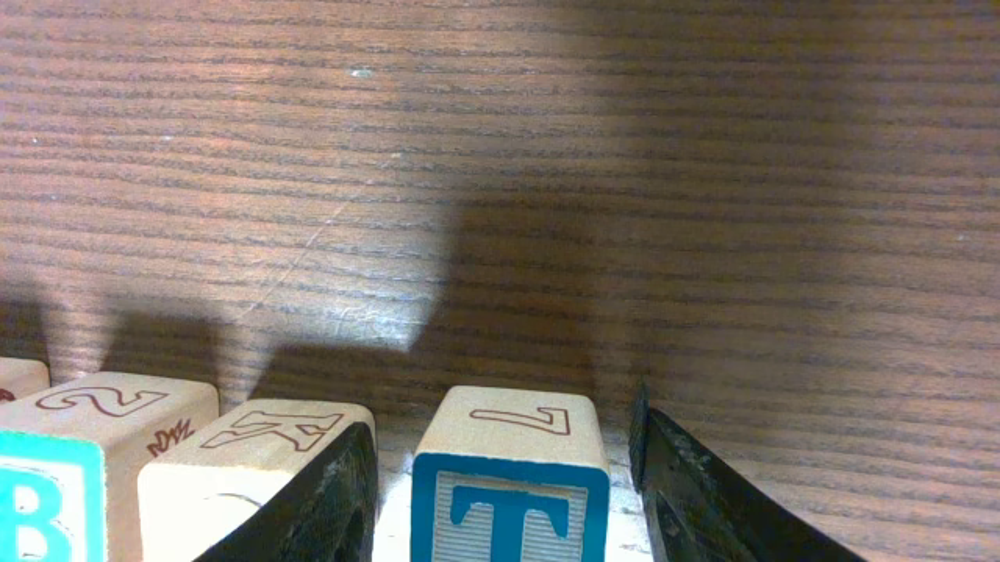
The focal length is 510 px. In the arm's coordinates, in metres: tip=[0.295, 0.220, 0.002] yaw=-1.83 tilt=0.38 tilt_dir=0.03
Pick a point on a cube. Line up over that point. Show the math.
Cube: pixel (511, 481)
Where the gripper would land: (494, 465)
Offset right in the image ≈ 0.005 m
Offset up in the image ≈ 0.006 m, ignoring height (the point only appears below the landing spot because of the viewpoint)
Image right, in the arm's axes = (cos(yaw), sin(yaw)) = (cos(-1.83), sin(-1.83)) = (-0.256, -0.967)
Image up, in the arm's axes = (-sin(yaw), cos(yaw)) = (0.967, -0.256)
Move = offset right * image right + offset up * image up = 0.005 * (-0.256, -0.967) + 0.006 * (0.967, -0.256) = (0.005, -0.006) m
New position = tip + move = (0.295, 0.220) + (0.005, -0.006) = (0.300, 0.214) m
Length of the move = sqrt(0.005^2 + (-0.006)^2) = 0.008 m
Lined up already (within 0.02 m)? 0.008 < 0.02, so yes
